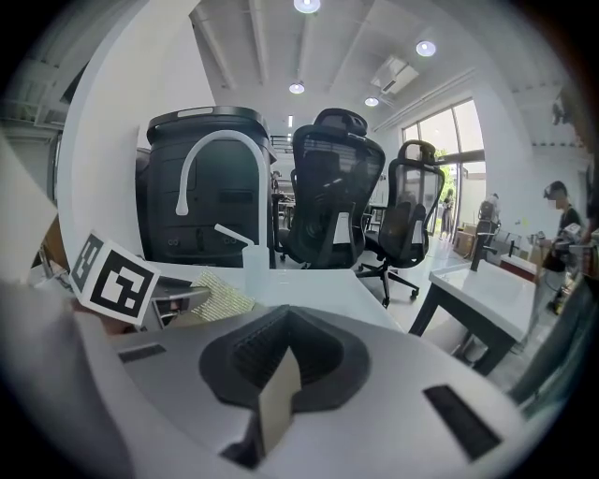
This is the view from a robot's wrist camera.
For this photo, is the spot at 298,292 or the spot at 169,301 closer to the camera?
the spot at 169,301
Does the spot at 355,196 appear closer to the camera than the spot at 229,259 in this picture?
no
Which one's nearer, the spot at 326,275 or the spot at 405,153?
the spot at 326,275
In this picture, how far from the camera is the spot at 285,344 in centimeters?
9.7 cm
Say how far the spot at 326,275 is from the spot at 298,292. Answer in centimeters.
9.8 cm
